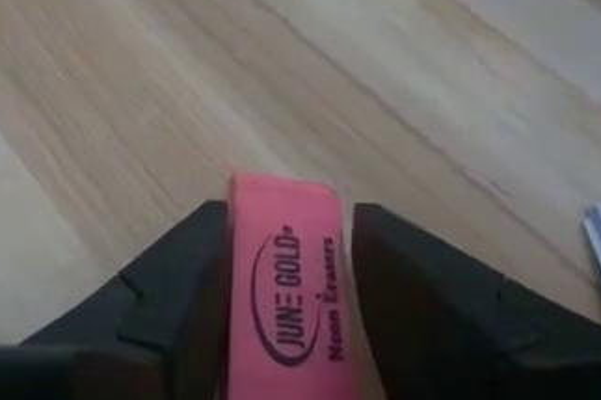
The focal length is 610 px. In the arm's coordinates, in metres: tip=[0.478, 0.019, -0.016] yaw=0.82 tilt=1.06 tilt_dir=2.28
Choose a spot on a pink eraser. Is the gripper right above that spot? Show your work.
Pink eraser: pixel (289, 304)
Spot straight below the gripper: (292, 222)
Gap right in the image ≈ -0.004 m
Gap up in the image ≈ -0.019 m
Image right, in the arm's axes = (cos(yaw), sin(yaw)) = (cos(0.82), sin(0.82)) = (0.682, 0.731)
Image up, in the arm's axes = (-sin(yaw), cos(yaw)) = (-0.731, 0.682)
Move = gap right × image right + gap up × image up = -0.004 × (0.682, 0.731) + (-0.019) × (-0.731, 0.682) = (0.011, -0.016) m
New position = tip + move = (0.478, 0.019) + (0.011, -0.016) = (0.489, 0.003) m
Length of the move = √(0.011² + (-0.016)²) = 0.019 m
Lined up (within 0.02 m)? 0.019 < 0.02, so yes
